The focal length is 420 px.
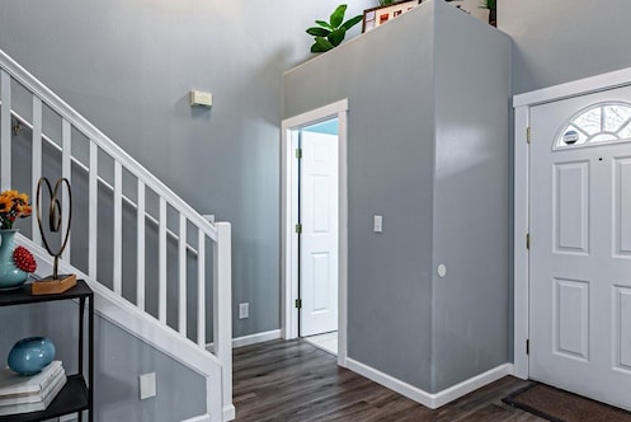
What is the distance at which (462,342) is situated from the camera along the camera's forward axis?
2.72 m

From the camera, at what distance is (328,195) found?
13.5ft

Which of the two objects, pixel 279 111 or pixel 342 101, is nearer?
pixel 342 101

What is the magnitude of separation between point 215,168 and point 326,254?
1352 mm

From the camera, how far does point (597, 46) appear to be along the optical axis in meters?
2.59

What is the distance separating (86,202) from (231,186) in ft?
3.64

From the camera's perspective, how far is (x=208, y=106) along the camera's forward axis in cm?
347

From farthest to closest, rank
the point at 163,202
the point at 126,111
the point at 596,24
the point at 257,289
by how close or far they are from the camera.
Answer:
the point at 257,289
the point at 126,111
the point at 596,24
the point at 163,202

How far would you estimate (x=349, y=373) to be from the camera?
308 centimetres

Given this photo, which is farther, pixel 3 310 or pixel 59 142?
pixel 59 142

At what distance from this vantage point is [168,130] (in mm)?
3298

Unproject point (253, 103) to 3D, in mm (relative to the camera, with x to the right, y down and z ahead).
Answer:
(-549, -948, 3748)

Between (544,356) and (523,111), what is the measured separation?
1.73 meters

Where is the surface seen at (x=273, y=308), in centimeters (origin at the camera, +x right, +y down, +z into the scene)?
(-38, 90, 383)

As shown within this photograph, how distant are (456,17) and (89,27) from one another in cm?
250

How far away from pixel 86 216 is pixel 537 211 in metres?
3.13

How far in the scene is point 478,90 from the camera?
2.83 m

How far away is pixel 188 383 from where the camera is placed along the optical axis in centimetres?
225

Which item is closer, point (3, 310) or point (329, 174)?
point (3, 310)

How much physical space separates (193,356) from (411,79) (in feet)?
7.00

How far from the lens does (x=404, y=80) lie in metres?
2.77

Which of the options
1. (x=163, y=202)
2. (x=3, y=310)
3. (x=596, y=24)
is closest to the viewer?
(x=3, y=310)

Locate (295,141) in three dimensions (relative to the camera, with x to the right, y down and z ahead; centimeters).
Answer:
(-18, -63, 387)
